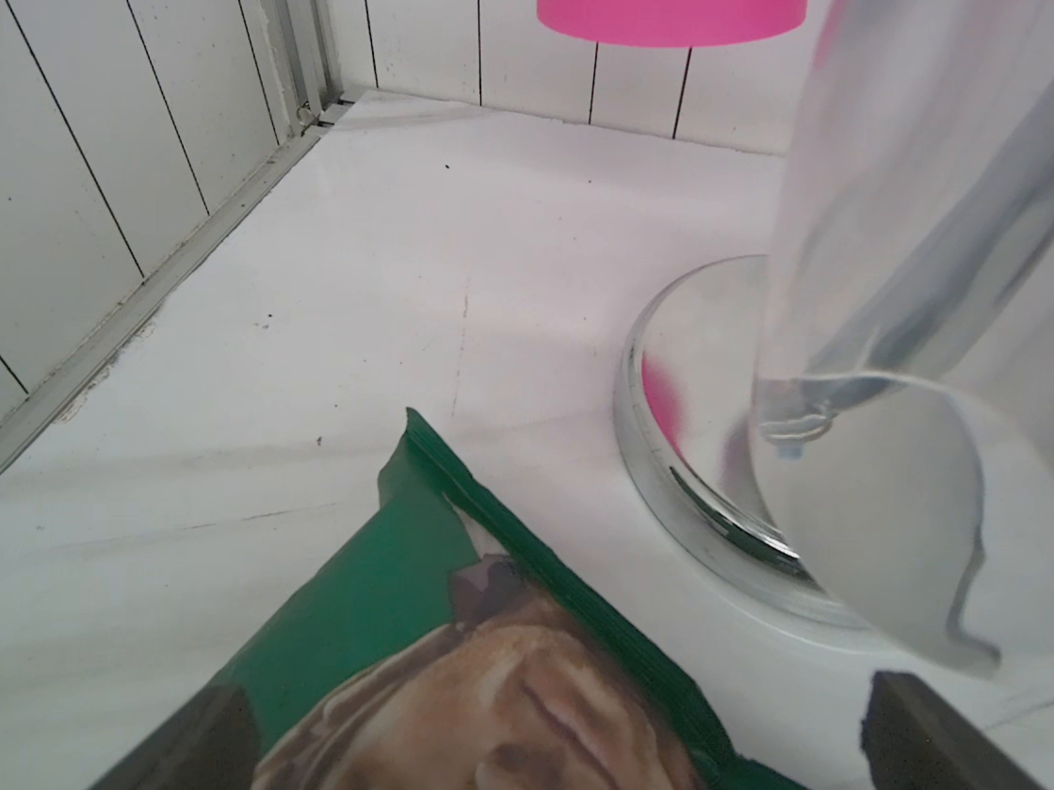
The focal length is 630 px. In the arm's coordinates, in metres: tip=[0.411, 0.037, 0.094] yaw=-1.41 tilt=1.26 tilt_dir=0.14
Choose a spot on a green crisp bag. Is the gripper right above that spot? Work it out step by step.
Green crisp bag: at (480, 661)
Where the gripper would land: (519, 764)
Offset right in the image ≈ -0.008 m
Offset up in the image ≈ 0.019 m
Image right, in the arm's axes = (cos(yaw), sin(yaw)) = (cos(-1.41), sin(-1.41)) = (0.160, -0.987)
Image up, in the arm's axes = (-sin(yaw), cos(yaw)) = (0.987, 0.160)
Move = offset right · image right + offset up · image up = -0.008 · (0.160, -0.987) + 0.019 · (0.987, 0.160) = (0.017, 0.011) m
New position = tip + move = (0.411, 0.037) + (0.017, 0.011) = (0.428, 0.048) m
Distance to move = √(0.017² + 0.011²) = 0.02025 m
Lined up (within 0.02 m)? 0.02025 ≥ 0.02, so no
